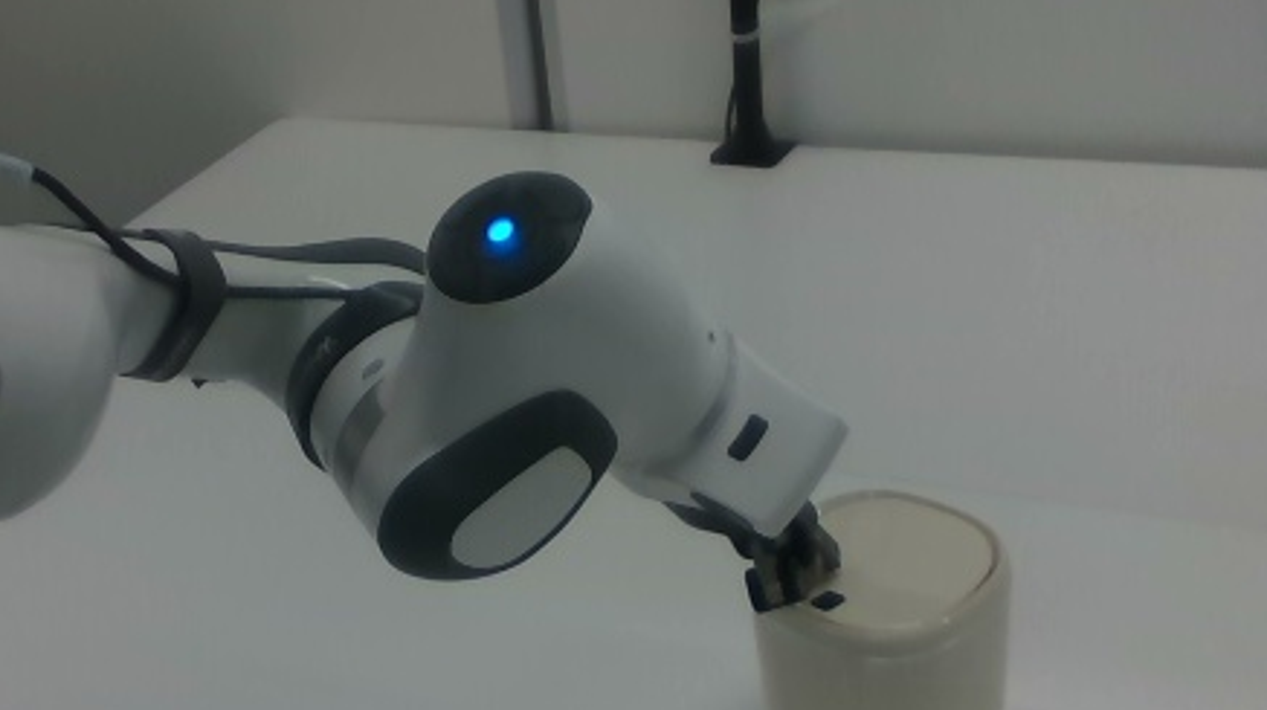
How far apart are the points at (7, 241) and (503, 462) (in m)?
0.220
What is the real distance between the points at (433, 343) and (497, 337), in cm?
3.0
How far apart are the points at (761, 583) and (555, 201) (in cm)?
26.8
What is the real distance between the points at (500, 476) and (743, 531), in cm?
18.9
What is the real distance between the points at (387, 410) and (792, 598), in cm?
25.9
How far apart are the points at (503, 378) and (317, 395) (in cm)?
10.1
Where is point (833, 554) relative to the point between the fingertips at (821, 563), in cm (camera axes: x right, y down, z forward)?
0.4, -0.5, -1.4
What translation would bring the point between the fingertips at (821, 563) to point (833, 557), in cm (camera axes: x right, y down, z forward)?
0.3, -0.4, -1.6
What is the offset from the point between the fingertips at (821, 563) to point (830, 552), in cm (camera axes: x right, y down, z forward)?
0.1, -0.7, -1.8
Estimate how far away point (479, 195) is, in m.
0.727
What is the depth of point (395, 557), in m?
0.759
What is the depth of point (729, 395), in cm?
79.1
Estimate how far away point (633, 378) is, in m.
0.742
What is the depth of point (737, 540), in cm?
88.0
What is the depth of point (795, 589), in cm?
88.6
